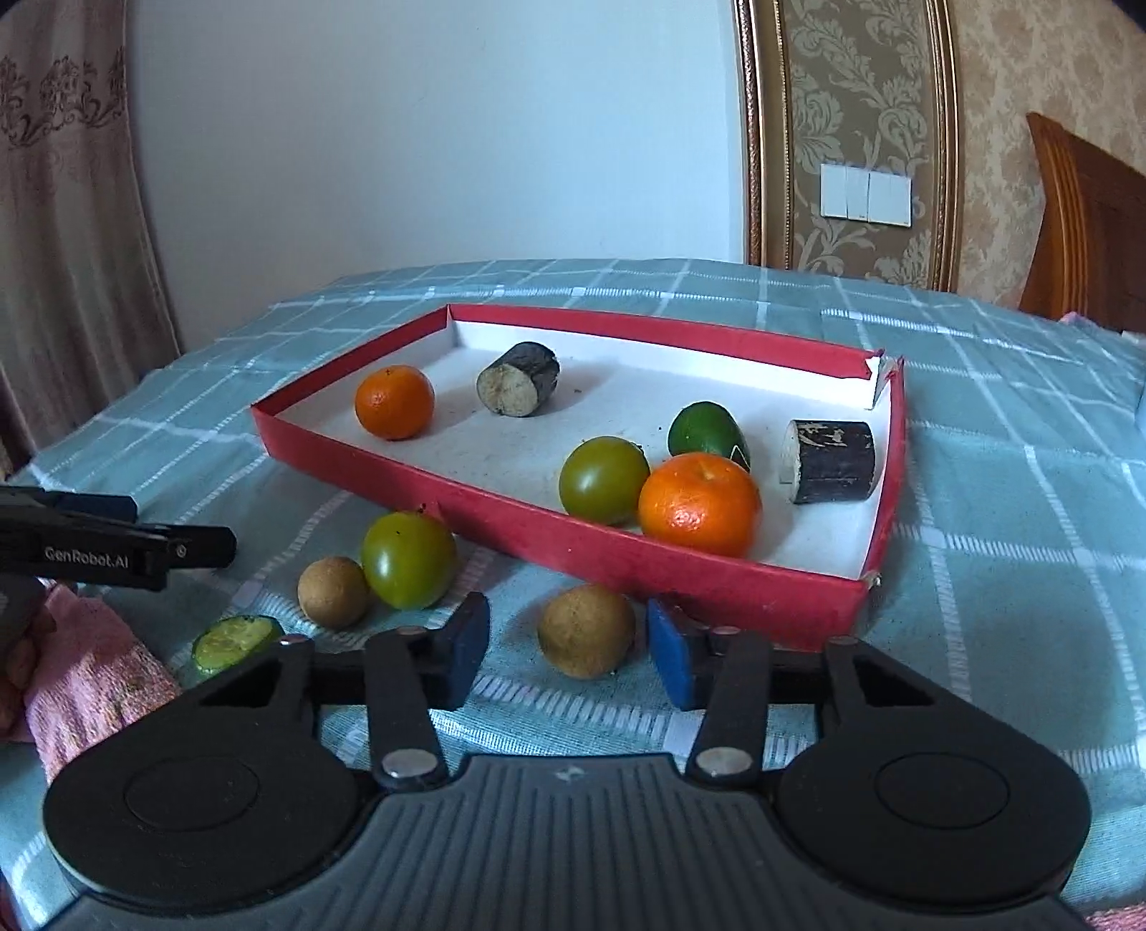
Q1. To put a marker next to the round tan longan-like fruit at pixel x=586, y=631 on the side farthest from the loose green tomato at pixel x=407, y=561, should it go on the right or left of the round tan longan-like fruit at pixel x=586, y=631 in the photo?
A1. right

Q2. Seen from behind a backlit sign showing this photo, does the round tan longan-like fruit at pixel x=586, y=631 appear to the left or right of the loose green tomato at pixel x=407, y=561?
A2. left

